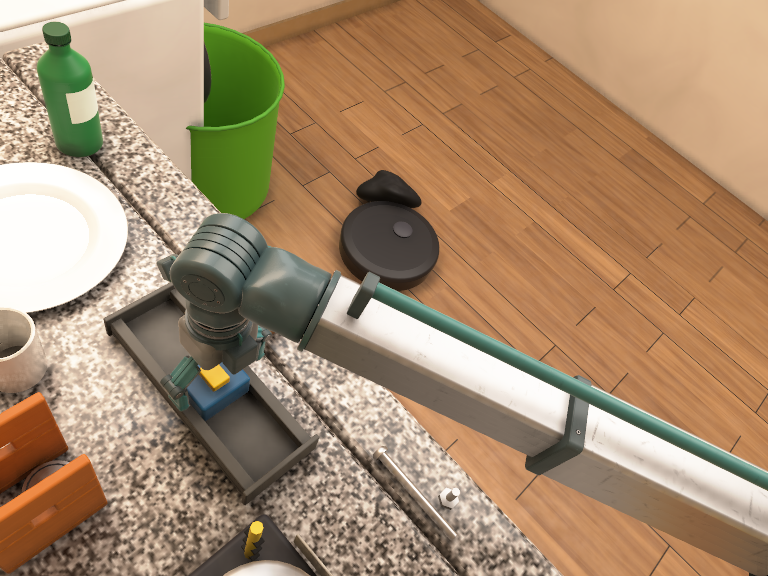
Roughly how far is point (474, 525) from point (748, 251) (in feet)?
7.776

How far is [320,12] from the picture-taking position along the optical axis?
2747 mm

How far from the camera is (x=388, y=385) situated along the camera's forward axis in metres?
0.598

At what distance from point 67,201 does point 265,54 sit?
3.924 ft

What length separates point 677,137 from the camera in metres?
2.883

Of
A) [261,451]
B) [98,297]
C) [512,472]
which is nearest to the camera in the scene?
[261,451]

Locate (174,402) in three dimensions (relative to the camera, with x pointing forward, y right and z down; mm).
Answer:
(723, -241, 132)

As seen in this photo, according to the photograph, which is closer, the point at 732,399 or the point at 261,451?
the point at 261,451

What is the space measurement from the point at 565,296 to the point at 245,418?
1.689 meters

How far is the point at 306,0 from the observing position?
8.708 feet

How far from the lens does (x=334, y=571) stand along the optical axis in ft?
2.337

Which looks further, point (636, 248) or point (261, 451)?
point (636, 248)

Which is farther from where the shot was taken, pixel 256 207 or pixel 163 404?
pixel 256 207

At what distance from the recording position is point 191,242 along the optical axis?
0.562 metres

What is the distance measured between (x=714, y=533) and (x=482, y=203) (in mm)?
1904

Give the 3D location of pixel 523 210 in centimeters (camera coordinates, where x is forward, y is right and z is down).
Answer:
(245.2, 54.4, -30.2)

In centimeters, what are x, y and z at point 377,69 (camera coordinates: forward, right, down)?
(274.3, -2.8, -95.4)

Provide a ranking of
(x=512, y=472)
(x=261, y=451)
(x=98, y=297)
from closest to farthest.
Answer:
(x=261, y=451) < (x=98, y=297) < (x=512, y=472)

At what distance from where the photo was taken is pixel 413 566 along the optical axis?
735 mm

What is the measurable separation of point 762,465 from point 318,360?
1825 mm

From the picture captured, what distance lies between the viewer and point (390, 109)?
2611 millimetres

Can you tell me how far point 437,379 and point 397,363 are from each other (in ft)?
0.127

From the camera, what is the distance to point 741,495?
1.960 ft
